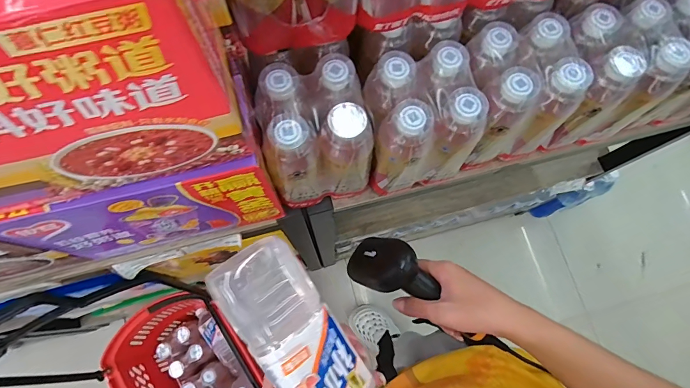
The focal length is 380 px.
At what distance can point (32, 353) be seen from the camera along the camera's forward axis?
159.0 cm

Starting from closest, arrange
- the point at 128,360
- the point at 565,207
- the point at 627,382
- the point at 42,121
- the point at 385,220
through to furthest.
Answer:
the point at 42,121
the point at 627,382
the point at 385,220
the point at 128,360
the point at 565,207

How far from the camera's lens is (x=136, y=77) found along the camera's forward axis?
224mm

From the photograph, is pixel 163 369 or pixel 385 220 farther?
pixel 163 369

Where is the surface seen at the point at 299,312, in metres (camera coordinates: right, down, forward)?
(-0.033, 0.088, 0.279)

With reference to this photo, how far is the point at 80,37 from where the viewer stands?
0.612 feet

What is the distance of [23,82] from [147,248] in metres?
0.38

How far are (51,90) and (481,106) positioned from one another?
1.243ft

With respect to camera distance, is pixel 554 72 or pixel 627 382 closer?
pixel 627 382

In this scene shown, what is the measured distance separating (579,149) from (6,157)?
2.378 feet

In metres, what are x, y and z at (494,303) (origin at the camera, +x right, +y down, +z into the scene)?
(0.152, 0.111, 0.382)

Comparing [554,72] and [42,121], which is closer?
[42,121]

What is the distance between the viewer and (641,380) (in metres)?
0.34

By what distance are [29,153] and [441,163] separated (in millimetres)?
418

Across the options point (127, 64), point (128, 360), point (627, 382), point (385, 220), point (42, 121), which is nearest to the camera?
point (127, 64)

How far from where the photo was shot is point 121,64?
210 mm

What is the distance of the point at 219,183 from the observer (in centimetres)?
38.6

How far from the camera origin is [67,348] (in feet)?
5.59

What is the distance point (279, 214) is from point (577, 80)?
1.354ft

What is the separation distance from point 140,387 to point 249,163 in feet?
3.29

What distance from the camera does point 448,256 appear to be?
1.77m

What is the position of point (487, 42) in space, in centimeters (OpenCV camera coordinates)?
(17.1, -18.1, 44.9)

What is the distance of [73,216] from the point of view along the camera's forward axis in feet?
1.25
